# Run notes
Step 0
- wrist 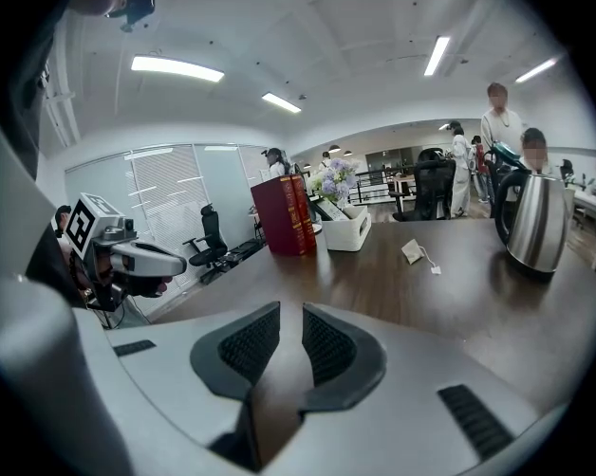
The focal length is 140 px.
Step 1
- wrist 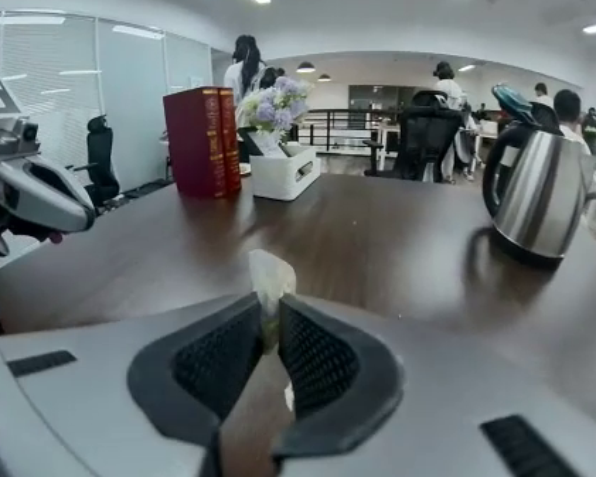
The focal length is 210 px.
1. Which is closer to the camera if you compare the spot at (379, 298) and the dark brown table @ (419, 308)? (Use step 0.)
Of the spot at (379, 298) and the dark brown table @ (419, 308), the one in front from the camera's view is the dark brown table @ (419, 308).
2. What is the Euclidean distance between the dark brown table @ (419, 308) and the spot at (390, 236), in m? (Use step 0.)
The actual distance between the dark brown table @ (419, 308) and the spot at (390, 236) is close to 0.319 m.
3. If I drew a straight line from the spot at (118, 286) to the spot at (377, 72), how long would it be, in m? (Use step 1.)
In the real scene, the spot at (118, 286) and the spot at (377, 72) are separated by 5.237 m, point to point.
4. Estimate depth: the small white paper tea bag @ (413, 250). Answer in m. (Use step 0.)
The camera is separated from the small white paper tea bag @ (413, 250) by 0.313 m.
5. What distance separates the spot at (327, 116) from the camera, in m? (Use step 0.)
The distance between the lens and the spot at (327, 116) is 3.253 m.
